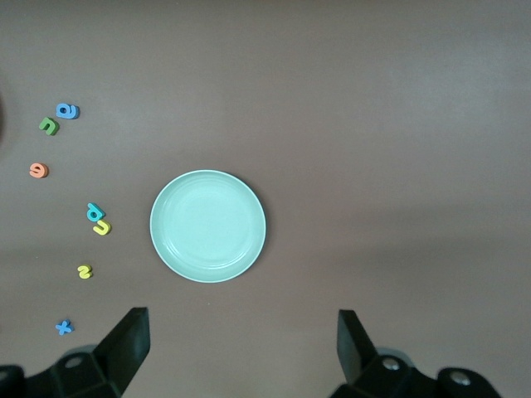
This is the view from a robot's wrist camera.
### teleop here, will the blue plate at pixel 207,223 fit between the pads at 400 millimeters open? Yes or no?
yes

